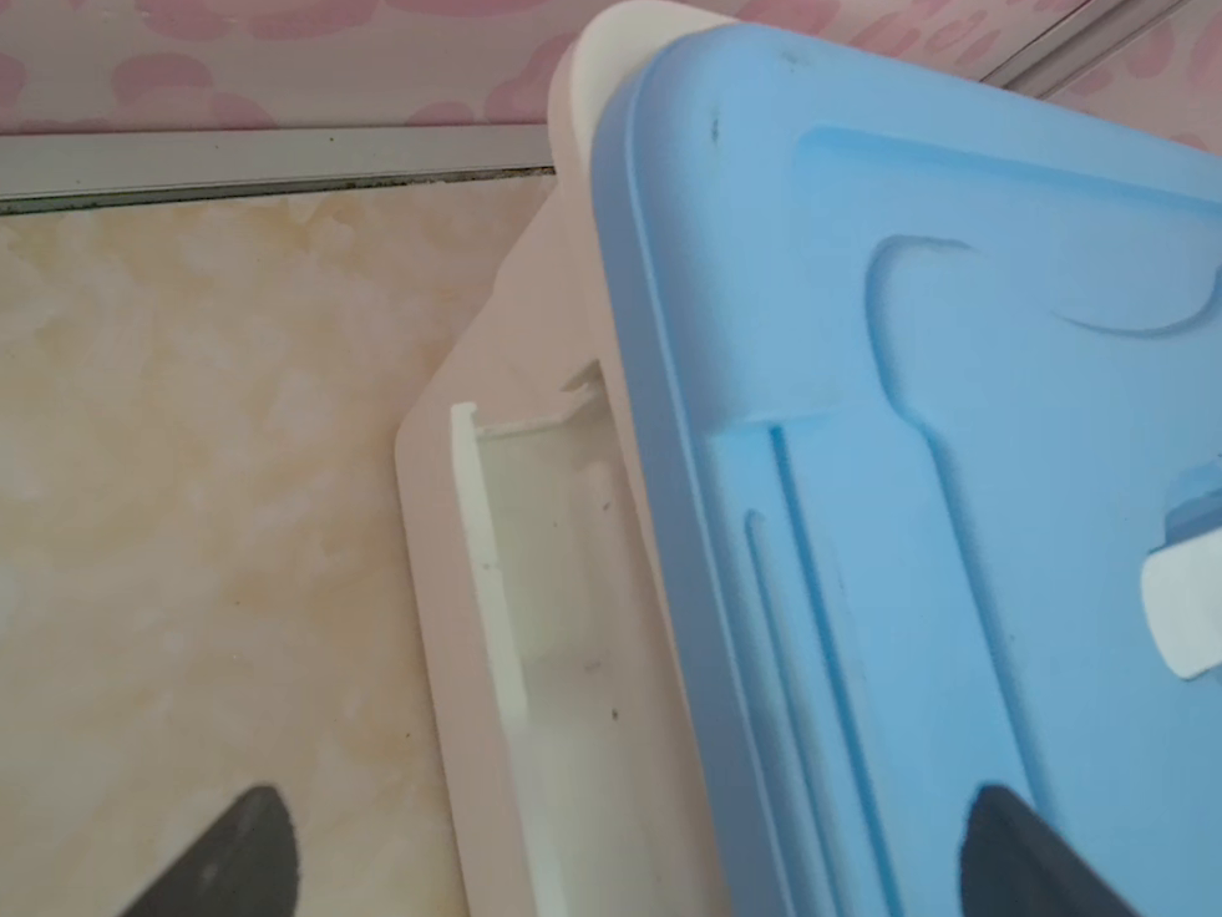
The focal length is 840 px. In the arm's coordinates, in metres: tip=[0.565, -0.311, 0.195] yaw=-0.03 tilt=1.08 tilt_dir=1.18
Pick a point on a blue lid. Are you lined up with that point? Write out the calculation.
Blue lid: at (979, 323)
Going straight down, the gripper lands at: (237, 848)
Error right in the picture ~ 0.088 m
Error up in the picture ~ 0.089 m
Picture right, in the arm's axes = (cos(yaw), sin(yaw)) = (cos(-0.03), sin(-0.03)) = (1.000, -0.030)
Picture up, in the arm's axes = (-sin(yaw), cos(yaw)) = (0.030, 1.000)
Move = error right * picture right + error up * picture up = 0.088 * (1.000, -0.030) + 0.089 * (0.030, 1.000) = (0.091, 0.086) m
Goal = tip + move = (0.565, -0.311) + (0.091, 0.086) = (0.656, -0.225) m
Distance to move = sqrt(0.091**2 + 0.086**2) = 0.125 m
Lined up (within 0.02 m)? 0.125 >= 0.02, so no
